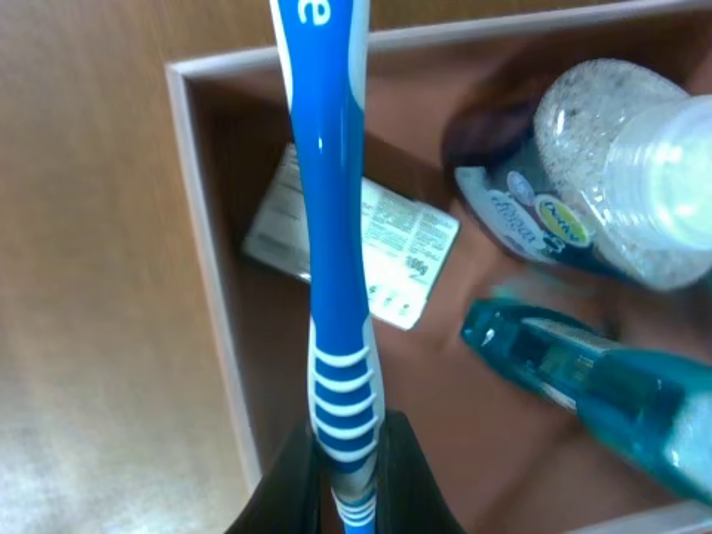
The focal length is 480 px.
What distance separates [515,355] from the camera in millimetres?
212

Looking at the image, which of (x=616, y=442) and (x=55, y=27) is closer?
(x=616, y=442)

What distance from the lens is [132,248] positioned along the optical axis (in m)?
0.227

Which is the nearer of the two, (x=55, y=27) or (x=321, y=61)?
(x=321, y=61)

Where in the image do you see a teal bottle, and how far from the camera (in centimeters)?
(634,401), 14.5 centimeters

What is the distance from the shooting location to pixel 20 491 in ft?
0.752

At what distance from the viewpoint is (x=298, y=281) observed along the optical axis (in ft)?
0.787

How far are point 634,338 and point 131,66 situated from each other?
296mm

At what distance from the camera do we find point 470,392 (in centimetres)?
26.6

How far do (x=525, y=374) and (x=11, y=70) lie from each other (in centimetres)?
26.5

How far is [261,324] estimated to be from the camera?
0.784ft

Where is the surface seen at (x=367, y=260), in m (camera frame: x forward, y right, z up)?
(0.223, 0.005, 0.003)

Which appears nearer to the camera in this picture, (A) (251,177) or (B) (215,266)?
(B) (215,266)

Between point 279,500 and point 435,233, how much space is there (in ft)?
0.582

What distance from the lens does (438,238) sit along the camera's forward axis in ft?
0.746

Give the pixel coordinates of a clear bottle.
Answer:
[619, 165]

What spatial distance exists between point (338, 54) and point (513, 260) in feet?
0.694

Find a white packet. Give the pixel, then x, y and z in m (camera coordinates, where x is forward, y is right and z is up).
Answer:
(374,245), at (0.222, 0.008, 0.010)

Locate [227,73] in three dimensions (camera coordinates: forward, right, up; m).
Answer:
(0.146, -0.040, 0.060)

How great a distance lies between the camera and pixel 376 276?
0.737 ft
